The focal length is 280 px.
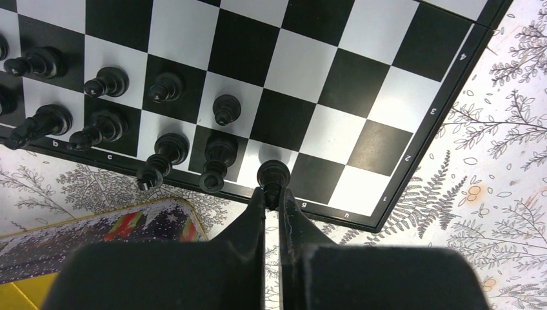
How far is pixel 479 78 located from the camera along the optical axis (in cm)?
17.2

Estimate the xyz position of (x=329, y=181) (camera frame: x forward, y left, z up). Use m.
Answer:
(0.182, -0.035, -0.015)

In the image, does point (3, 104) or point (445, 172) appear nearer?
point (3, 104)

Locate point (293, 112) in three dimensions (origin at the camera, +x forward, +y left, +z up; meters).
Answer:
(0.161, -0.010, 0.026)

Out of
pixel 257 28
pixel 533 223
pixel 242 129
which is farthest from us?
pixel 533 223

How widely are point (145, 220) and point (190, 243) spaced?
0.564 ft

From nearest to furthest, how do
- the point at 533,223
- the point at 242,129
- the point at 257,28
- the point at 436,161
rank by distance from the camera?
the point at 257,28, the point at 242,129, the point at 436,161, the point at 533,223

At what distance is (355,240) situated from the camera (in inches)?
8.93

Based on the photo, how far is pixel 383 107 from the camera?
16.2 centimetres

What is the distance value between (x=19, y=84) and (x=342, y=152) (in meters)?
0.187

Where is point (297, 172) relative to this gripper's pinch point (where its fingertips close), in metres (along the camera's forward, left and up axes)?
(0.030, -0.014, 0.009)

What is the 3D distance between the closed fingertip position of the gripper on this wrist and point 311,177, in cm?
4.0

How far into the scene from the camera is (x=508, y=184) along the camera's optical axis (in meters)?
0.207

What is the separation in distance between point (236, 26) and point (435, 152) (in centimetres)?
15.5

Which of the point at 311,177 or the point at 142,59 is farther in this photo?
the point at 311,177

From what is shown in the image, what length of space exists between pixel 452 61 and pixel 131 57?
173 millimetres

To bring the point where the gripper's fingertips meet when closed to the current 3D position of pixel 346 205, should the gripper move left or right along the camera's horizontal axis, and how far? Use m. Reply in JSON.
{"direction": "right", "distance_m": 0.049}

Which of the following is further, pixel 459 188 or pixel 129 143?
pixel 459 188

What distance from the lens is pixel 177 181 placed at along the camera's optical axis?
179 mm

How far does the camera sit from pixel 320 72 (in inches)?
5.98

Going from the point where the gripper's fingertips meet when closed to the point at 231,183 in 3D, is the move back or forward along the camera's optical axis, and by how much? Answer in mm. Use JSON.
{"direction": "forward", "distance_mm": 32}

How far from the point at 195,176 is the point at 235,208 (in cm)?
4.7

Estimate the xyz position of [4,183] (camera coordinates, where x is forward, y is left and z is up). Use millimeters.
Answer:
(196, 193, -18)

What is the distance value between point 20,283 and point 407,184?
319 millimetres

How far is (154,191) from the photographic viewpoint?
202 millimetres

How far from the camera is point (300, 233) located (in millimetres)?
83

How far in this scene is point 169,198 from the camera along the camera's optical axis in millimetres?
204
